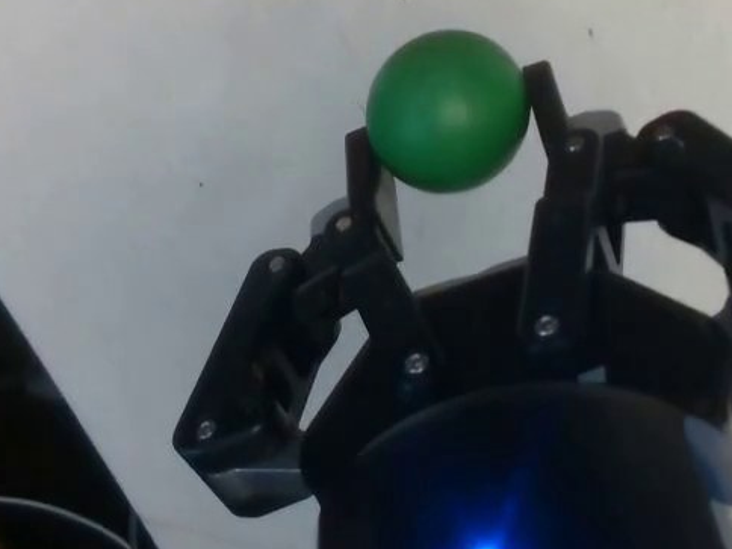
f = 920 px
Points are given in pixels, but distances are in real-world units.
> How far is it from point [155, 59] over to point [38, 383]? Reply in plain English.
Point [155, 59] and point [38, 383] are 0.354m apart.
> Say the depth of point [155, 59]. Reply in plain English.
Measured from the camera, point [155, 59] is 0.513m away.
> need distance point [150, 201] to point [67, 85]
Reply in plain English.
The direct distance between point [150, 201] and point [67, 85] works out to 0.085m.
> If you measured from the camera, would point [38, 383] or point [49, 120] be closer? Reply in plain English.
In the comparison between point [38, 383] and point [49, 120], the closer to the camera is point [49, 120].
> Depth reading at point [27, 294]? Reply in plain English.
Point [27, 294] appears at a camera distance of 0.634m.
